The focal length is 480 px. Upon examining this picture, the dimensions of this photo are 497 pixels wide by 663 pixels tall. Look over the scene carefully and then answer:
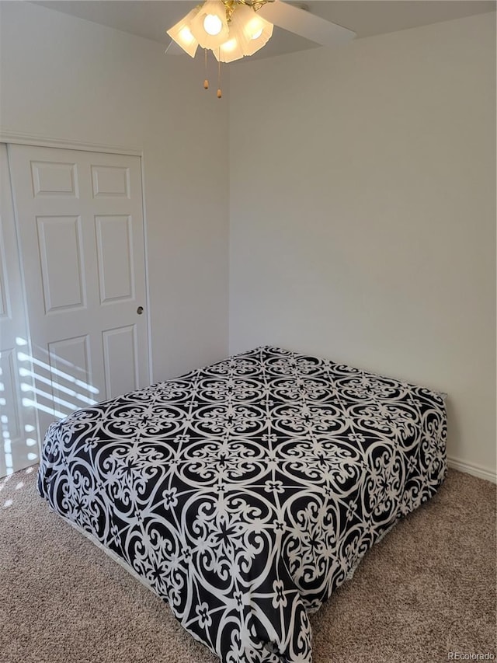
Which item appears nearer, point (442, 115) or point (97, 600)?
point (97, 600)

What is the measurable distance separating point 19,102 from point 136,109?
73 centimetres

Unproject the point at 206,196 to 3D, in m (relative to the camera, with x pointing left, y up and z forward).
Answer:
(0.31, 1.00, 3.54)

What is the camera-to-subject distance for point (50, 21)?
2.54 meters

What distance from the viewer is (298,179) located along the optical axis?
3.29 metres

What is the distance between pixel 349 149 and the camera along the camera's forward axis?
9.89ft

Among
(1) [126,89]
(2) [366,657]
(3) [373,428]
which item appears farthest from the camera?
(1) [126,89]

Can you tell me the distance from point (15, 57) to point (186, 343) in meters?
2.06

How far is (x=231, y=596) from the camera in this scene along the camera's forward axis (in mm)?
1605

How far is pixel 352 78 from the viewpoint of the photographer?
115 inches

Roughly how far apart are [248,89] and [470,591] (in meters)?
3.27

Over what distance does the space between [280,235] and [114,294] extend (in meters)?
1.24

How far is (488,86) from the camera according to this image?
97.0 inches

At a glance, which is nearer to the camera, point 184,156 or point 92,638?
point 92,638

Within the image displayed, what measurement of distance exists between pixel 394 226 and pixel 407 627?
6.89 ft

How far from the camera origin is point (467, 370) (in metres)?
2.79

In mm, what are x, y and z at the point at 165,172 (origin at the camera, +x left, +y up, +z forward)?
(569, 1084, 3252)

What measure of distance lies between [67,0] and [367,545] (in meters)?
3.01

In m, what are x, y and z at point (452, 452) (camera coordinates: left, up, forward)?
(-1.25, -0.74, 2.93)

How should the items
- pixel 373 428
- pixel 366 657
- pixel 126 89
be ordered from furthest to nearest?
1. pixel 126 89
2. pixel 373 428
3. pixel 366 657

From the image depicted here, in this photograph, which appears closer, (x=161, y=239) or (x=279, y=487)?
(x=279, y=487)

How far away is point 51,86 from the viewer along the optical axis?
103 inches

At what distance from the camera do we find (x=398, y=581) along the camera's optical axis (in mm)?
2062
